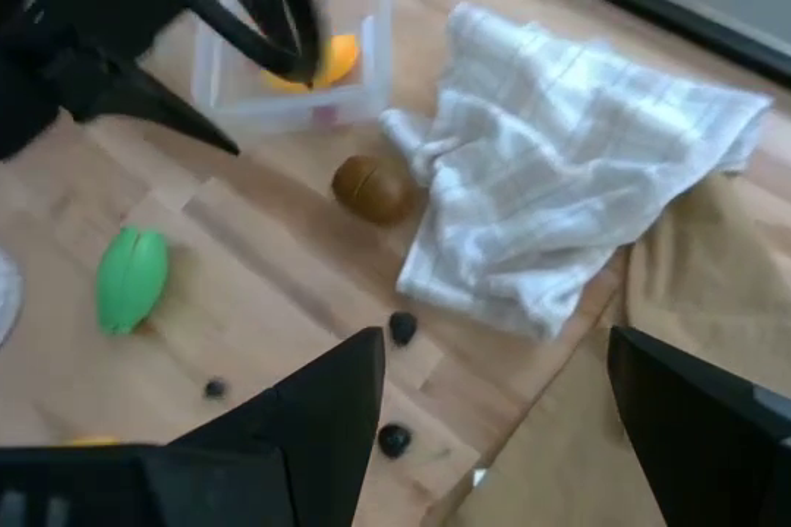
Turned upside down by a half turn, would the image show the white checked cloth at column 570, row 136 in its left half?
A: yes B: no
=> A
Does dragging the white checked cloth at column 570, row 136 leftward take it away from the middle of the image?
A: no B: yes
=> A
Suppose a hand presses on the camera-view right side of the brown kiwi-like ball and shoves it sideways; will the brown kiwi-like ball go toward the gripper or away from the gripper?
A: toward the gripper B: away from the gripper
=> B
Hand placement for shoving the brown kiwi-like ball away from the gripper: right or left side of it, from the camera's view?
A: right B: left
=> A
